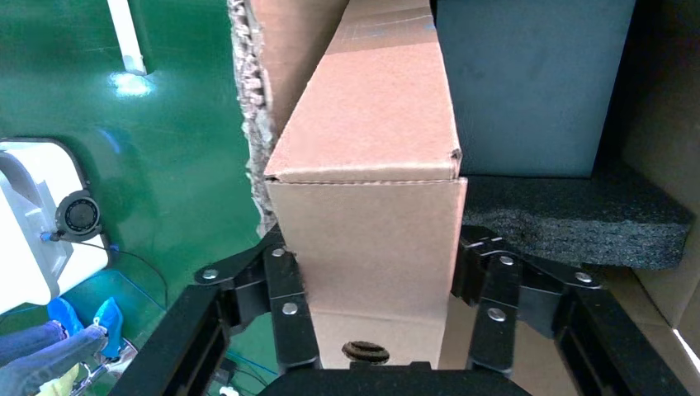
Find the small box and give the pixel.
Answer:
(372, 164)

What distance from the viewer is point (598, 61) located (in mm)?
346

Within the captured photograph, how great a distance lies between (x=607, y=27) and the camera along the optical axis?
0.335m

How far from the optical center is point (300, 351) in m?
0.085

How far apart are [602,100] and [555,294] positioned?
33.8 centimetres

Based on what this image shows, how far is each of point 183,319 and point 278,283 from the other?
0.027 metres

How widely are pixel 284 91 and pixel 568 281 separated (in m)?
0.154

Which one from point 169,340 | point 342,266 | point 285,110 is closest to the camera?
point 169,340

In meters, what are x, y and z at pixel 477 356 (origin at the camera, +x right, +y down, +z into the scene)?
(0.029, 0.035, 0.081)

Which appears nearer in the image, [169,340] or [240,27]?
[169,340]

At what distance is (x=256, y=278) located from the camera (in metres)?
0.122

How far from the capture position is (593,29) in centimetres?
33.9

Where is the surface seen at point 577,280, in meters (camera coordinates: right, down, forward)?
(0.071, 0.024, 0.111)

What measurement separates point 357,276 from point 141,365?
6.8 cm

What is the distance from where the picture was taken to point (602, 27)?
1.102ft

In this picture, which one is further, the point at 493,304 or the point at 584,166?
the point at 584,166

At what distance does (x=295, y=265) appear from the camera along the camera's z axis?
0.119m

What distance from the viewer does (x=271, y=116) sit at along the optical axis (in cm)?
17.9
